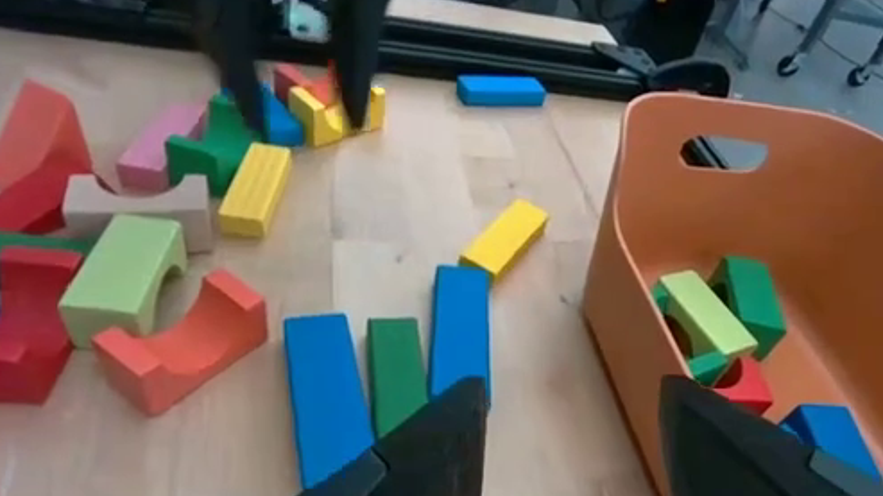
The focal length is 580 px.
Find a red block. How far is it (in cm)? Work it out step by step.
Position in the image: (42, 133)
Endpoints: (4, 129), (90, 170)
Size in the image = √((90 - 4)² + (170 - 129)²) = 95 px
Real size ≈ 4.7 cm
Depth = focal length · real size / size in the image = 580 · 4.7 / 95 = 28.7 cm
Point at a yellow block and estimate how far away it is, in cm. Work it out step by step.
Position in the image: (253, 196)
Endpoints: (234, 182), (278, 200)
Size in the image = √((278 - 234)² + (200 - 182)²) = 48 px
Real size ≈ 2.7 cm
Depth = focal length · real size / size in the image = 580 · 2.7 / 48 = 32.6 cm
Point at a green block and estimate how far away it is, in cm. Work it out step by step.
Position in the image: (396, 373)
Endpoints: (370, 379), (424, 373)
Size in the image = √((424 - 370)² + (379 - 373)²) = 54 px
Real size ≈ 2.4 cm
Depth = focal length · real size / size in the image = 580 · 2.4 / 54 = 25.8 cm
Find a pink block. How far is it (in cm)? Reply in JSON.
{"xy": [142, 167], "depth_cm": 31.5}
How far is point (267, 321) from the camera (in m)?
0.283
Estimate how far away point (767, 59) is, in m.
3.081
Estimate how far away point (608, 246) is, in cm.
28.8
